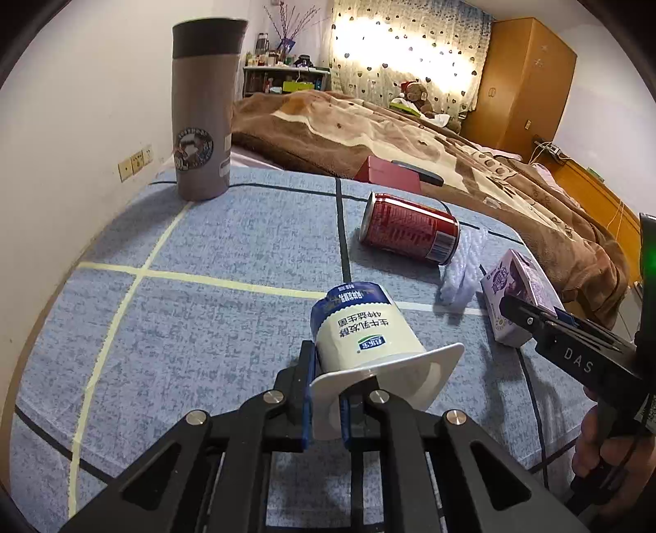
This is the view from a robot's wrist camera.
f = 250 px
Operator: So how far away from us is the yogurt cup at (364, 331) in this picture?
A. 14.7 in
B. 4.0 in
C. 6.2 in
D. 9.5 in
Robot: B. 4.0 in
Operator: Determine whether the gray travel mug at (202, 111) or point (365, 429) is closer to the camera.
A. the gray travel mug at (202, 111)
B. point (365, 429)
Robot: B. point (365, 429)
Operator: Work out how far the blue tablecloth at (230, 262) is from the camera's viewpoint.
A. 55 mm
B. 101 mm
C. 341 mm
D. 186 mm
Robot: D. 186 mm
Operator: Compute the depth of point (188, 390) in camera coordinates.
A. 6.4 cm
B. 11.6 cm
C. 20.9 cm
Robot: B. 11.6 cm
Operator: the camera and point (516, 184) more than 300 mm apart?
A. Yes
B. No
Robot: A. Yes
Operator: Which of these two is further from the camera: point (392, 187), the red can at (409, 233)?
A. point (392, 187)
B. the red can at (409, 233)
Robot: A. point (392, 187)
